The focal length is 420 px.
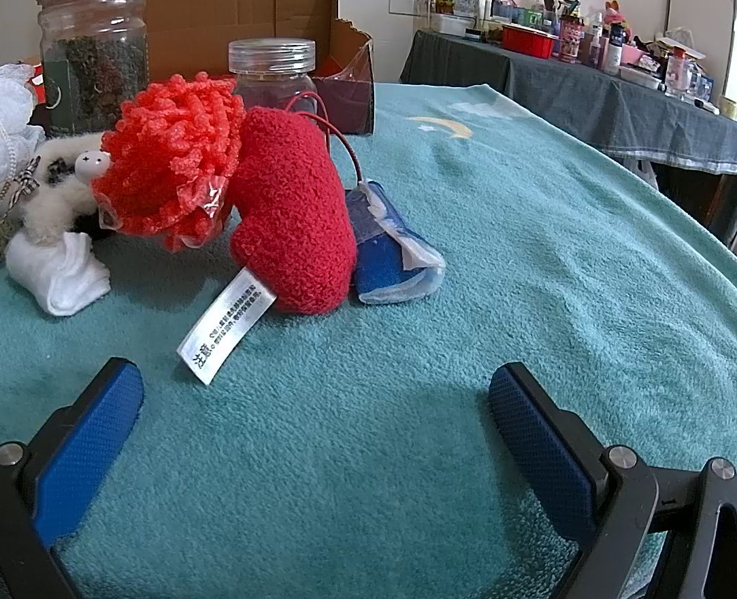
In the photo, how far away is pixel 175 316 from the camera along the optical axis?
0.128 metres

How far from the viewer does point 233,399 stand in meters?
0.107

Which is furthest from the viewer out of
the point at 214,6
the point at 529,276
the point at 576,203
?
the point at 214,6

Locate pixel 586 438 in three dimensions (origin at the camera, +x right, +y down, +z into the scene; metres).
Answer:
(0.046, 0.030, 0.077)

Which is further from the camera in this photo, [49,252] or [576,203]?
[576,203]

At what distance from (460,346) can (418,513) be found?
5.8 cm

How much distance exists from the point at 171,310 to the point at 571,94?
929 mm

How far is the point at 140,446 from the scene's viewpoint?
3.54 inches

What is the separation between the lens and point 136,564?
0.066 metres

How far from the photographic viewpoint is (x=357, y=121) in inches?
11.19

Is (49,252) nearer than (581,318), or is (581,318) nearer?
(49,252)

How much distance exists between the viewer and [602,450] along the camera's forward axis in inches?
2.87

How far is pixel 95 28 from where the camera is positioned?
0.417 ft

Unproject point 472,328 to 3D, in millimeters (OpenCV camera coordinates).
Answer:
(35, 10, 139)

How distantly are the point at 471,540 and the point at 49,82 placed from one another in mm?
237

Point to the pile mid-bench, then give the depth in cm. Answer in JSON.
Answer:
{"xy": [522, 235], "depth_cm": 19.1}

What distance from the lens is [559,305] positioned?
152mm

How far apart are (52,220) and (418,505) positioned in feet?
0.496
